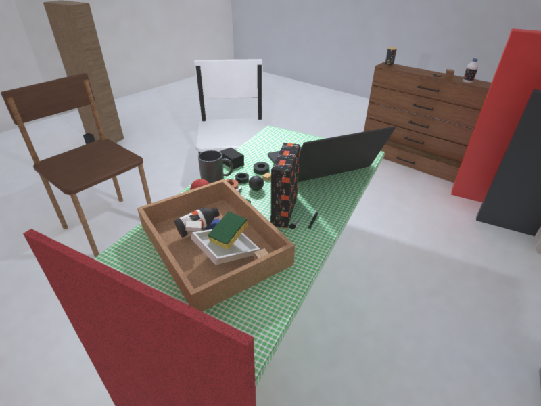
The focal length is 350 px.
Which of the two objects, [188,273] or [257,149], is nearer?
[188,273]

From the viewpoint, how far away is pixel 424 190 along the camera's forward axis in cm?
255.7

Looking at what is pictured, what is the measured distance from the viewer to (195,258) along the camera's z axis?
1009 mm

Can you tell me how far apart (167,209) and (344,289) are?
1.073 metres

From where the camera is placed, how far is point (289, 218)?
44.24 inches

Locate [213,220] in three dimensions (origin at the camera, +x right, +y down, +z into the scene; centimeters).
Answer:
(-18.0, 5.6, 111.5)

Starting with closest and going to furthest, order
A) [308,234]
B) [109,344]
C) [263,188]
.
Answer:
[109,344] < [308,234] < [263,188]

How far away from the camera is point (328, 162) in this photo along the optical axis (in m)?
1.292

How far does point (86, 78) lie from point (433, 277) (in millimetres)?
2172

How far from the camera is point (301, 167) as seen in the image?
1.257m

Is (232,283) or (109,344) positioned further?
(109,344)

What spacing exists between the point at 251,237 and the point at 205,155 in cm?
41.3

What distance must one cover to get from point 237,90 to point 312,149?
4.249ft

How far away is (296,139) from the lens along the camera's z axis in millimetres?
1633

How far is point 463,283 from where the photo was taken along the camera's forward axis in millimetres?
1852

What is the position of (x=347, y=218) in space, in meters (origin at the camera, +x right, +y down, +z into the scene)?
(0.258, 0.053, 1.179)

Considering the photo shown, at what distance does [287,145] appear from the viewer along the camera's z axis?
3.706ft

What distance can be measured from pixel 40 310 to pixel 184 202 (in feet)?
3.656

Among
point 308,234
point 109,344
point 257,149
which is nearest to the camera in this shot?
point 109,344

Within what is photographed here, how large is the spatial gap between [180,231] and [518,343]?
156.8 centimetres

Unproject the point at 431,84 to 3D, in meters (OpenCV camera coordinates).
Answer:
(1.137, -0.836, 2.503)

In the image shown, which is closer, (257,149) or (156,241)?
(156,241)

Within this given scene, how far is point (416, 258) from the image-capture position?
6.553ft
